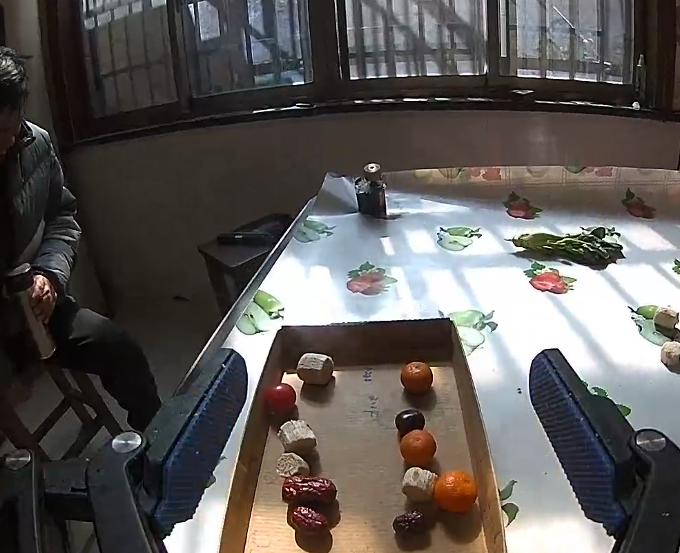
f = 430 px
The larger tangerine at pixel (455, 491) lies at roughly 29.0 cm from the camera.
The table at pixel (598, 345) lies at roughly 43.2 cm from the camera.
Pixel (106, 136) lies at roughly 161.4 cm from the camera.
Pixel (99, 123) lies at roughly 172.7 cm from the camera.
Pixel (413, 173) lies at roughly 86.4 cm from the camera.
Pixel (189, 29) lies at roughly 147.4 cm from the camera.
